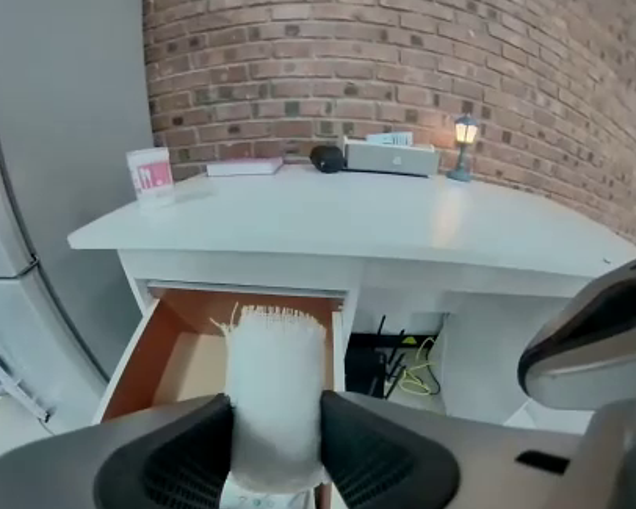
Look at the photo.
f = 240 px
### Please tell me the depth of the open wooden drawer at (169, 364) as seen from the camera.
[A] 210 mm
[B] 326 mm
[B] 326 mm

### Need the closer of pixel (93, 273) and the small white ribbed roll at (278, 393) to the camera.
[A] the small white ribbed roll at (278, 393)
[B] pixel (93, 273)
[A] the small white ribbed roll at (278, 393)

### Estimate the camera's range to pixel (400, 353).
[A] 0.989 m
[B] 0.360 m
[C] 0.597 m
[A] 0.989 m

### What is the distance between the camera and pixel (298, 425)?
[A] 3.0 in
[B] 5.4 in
[A] 3.0 in

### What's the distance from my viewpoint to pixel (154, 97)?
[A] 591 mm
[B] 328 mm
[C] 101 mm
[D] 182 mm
[A] 591 mm

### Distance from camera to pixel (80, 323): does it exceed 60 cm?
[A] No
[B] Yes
[A] No

